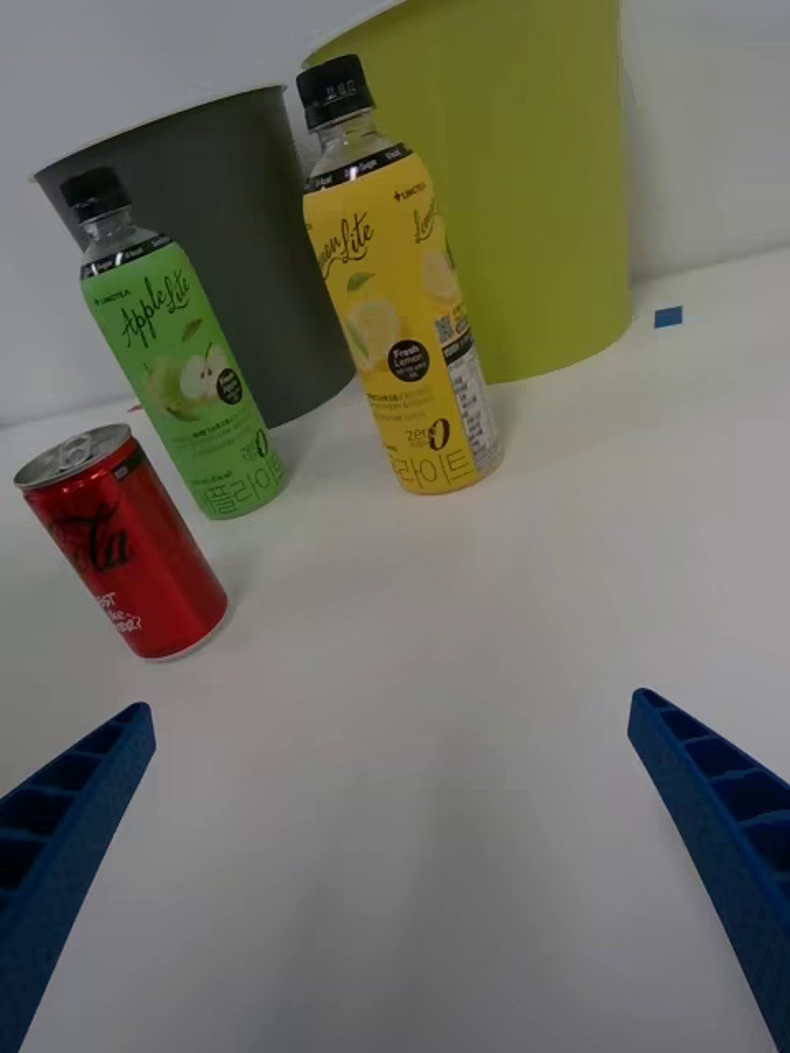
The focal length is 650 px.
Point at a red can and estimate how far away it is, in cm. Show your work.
Pixel: (124, 543)
Opposite edges: (63, 443), (196, 643)
Apparent size = sqrt((196 - 63)^2 + (643 - 443)^2) = 240 px
True size: about 11.0 cm
Distance from the camera = focal length * true size / apparent size = 650 * 11.0 / 240 = 29.8 cm
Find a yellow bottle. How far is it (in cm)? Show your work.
Pixel: (404, 308)
Opposite edges: (328, 63), (450, 491)
Apparent size = sqrt((450 - 328)^2 + (491 - 63)^2) = 445 px
True size: about 20.6 cm
Distance from the camera = focal length * true size / apparent size = 650 * 20.6 / 445 = 30.1 cm
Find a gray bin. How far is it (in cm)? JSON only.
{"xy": [249, 216], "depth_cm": 46.5}
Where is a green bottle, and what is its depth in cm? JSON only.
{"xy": [180, 374], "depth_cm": 37.1}
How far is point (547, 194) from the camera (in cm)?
39.1
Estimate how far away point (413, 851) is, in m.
0.191
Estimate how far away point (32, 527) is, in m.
0.528
